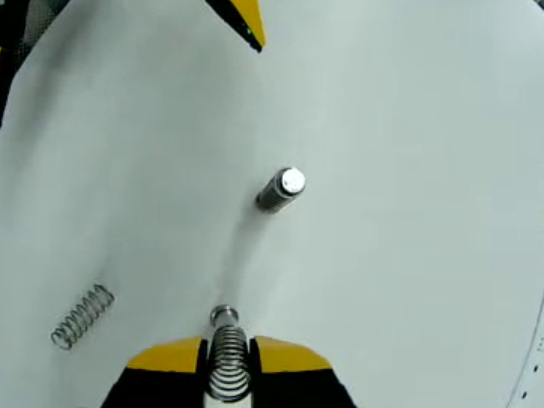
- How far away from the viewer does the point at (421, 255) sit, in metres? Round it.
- 0.23 m
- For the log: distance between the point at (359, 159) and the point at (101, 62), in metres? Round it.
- 0.21 m
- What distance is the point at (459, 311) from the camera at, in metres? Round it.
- 0.23 m
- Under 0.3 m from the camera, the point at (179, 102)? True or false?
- true
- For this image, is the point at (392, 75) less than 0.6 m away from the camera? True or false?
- true
